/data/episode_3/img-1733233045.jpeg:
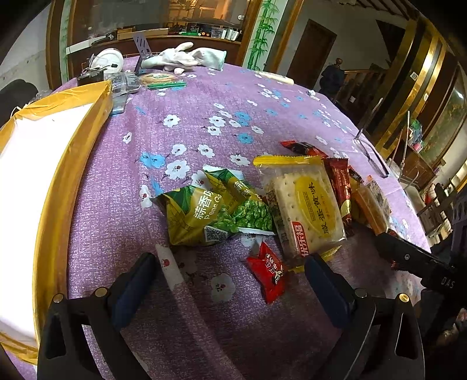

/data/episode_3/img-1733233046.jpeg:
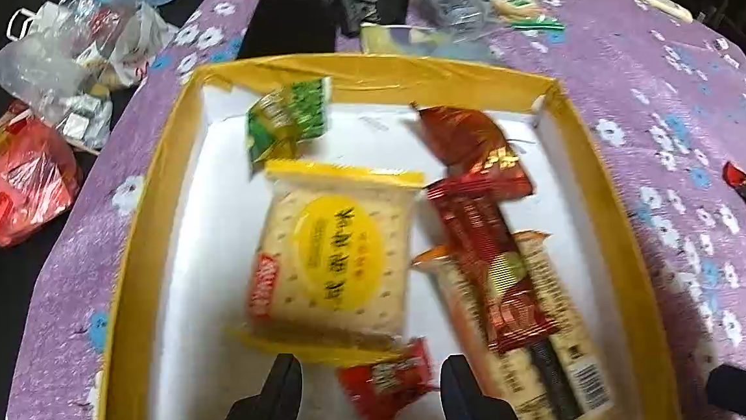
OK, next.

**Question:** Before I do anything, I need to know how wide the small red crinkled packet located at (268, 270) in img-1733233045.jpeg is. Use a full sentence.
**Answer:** Edge to edge, the small red crinkled packet located at (268, 270) in img-1733233045.jpeg spans 0.021 metres.

